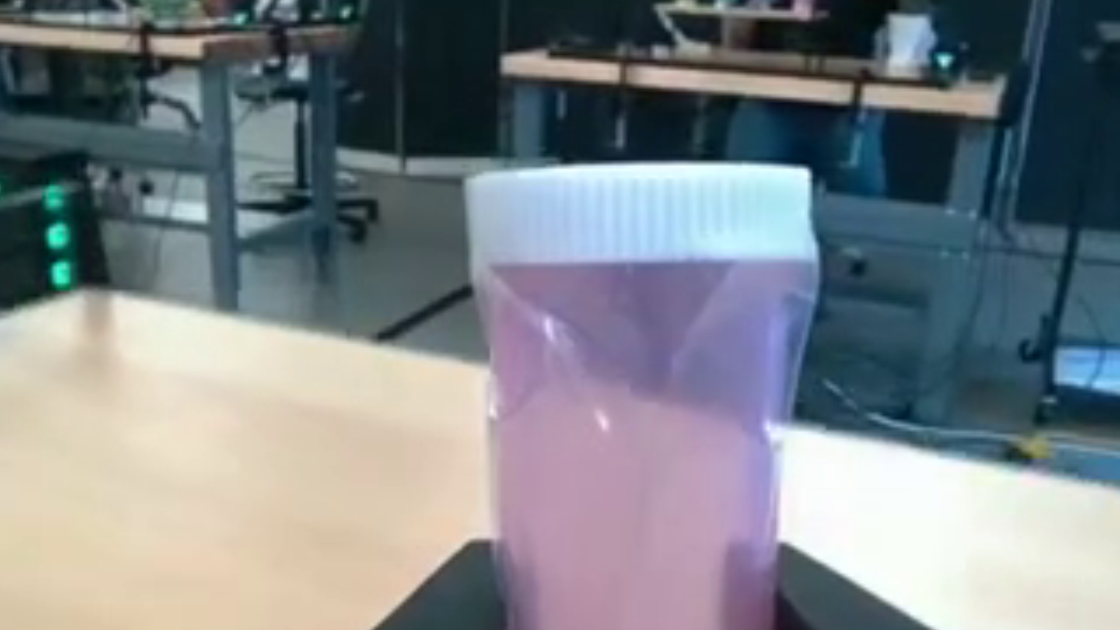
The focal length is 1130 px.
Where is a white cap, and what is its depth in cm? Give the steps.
Position in the image: (600, 211)
Edge pixels: (471, 220), (810, 209)
Apparent size = √((810 - 471)² + (220 - 209)²) = 339 px
Real size ≈ 2.5 cm
Depth = focal length · real size / apparent size = 1130 · 2.5 / 339 = 8.3 cm
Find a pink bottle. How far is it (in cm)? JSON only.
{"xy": [645, 271], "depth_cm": 7.9}
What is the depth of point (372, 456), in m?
0.259
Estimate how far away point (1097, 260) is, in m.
3.528
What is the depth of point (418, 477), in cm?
25.0
